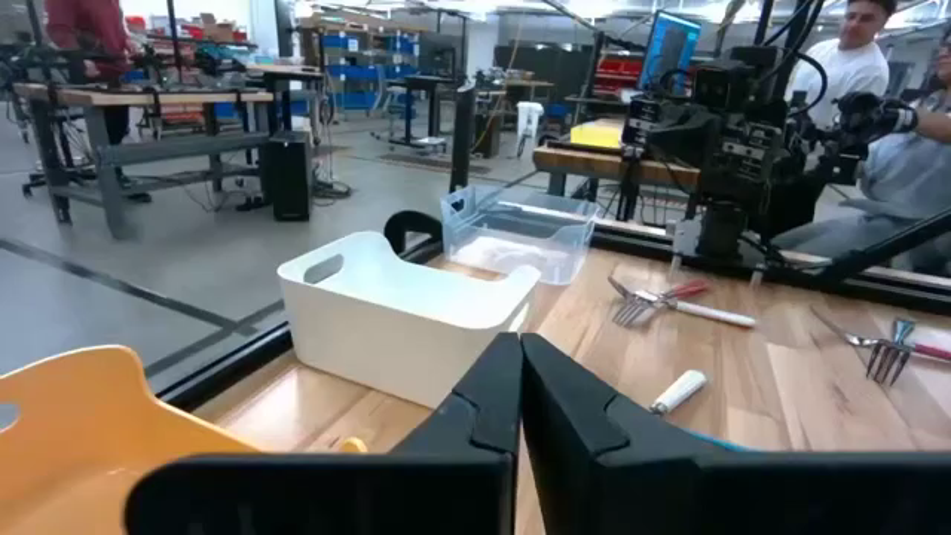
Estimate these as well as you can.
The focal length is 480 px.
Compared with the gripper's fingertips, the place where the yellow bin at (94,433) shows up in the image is lower.
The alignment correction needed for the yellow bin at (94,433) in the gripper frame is 233 millimeters to the left and 127 millimeters down.
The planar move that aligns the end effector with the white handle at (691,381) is 173 millimeters to the right and 175 millimeters down.
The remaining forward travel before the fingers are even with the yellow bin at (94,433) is 130 millimeters.
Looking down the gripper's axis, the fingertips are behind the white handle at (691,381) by 262 millimeters.
